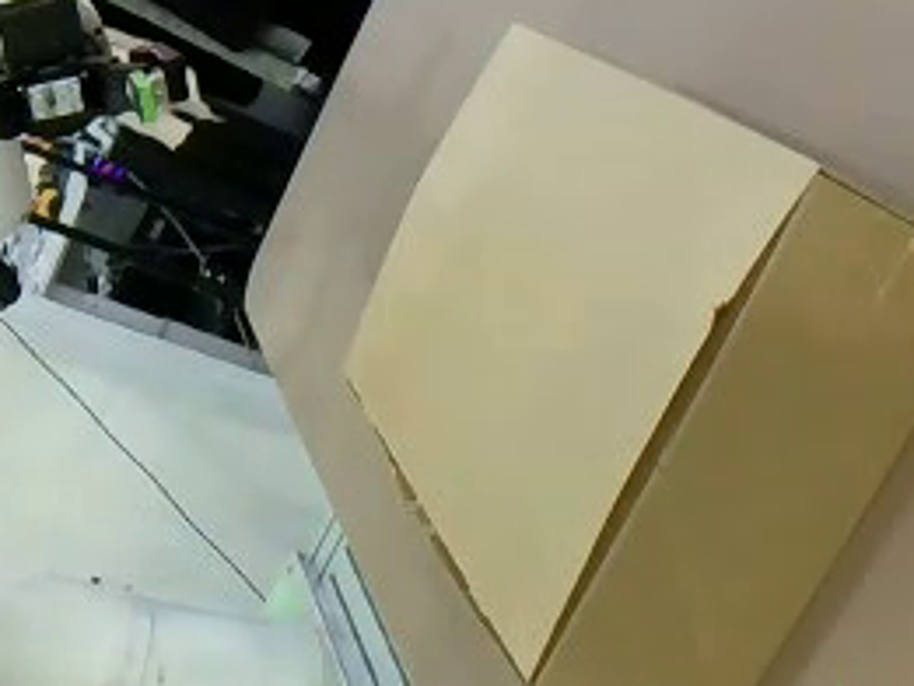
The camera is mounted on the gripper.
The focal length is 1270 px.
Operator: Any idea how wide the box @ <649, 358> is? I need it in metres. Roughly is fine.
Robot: 0.18
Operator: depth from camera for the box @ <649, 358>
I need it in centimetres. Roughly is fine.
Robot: 38
